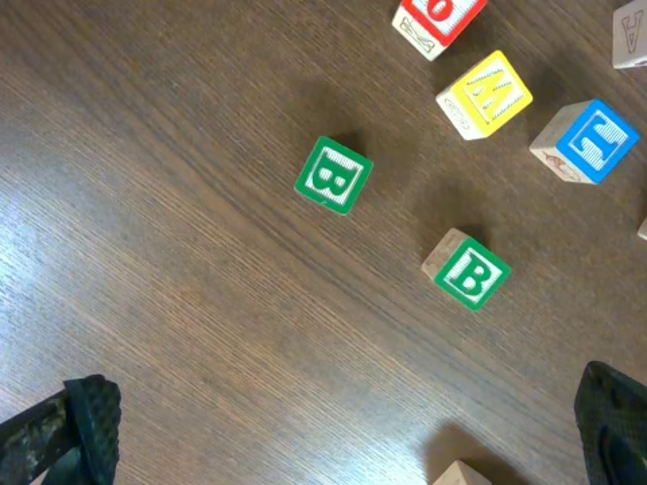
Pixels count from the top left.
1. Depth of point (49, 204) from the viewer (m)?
From the lens, point (49, 204) is about 0.253m away.
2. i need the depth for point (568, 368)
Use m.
Point (568, 368) is at a depth of 0.264m.
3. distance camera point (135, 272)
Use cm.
The estimated depth of point (135, 272) from the camera is 25.9cm.
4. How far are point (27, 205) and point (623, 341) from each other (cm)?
Point (27, 205) and point (623, 341) are 36.2cm apart.
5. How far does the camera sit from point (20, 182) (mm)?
The camera sees point (20, 182) at a depth of 251mm.
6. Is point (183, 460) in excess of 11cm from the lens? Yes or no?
yes
